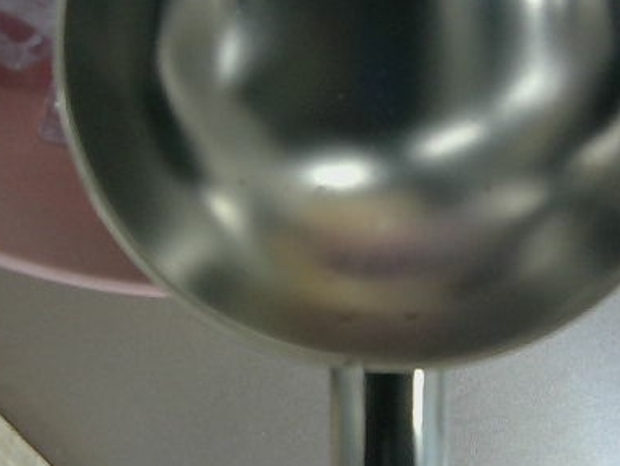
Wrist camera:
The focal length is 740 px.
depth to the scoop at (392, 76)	12.1 cm.
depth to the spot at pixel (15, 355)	29.1 cm.
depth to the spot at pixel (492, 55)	12.2 cm.
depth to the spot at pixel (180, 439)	33.4 cm.
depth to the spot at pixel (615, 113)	12.3 cm.
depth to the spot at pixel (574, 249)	12.1 cm.
